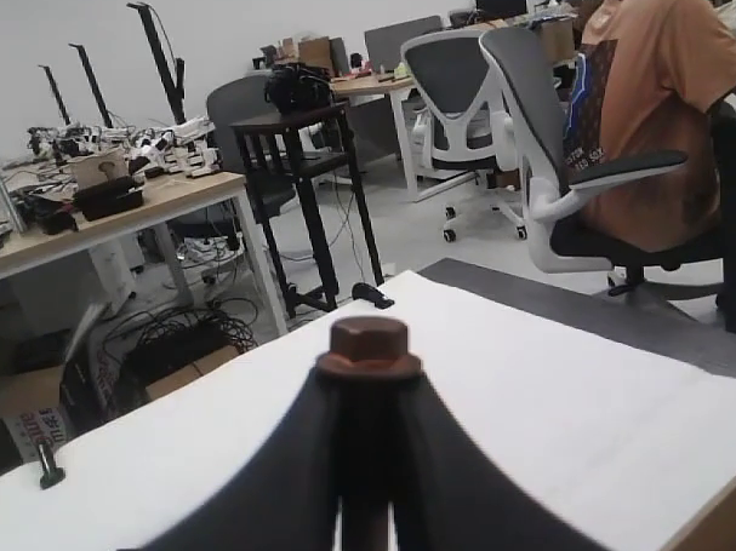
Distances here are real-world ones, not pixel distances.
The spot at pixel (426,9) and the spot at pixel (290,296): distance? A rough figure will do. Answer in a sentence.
It comes to 283 centimeters.
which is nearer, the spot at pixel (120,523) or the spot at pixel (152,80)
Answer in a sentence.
The closer one is the spot at pixel (120,523).
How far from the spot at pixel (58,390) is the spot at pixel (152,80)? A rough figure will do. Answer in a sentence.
My estimate is 250 centimeters.
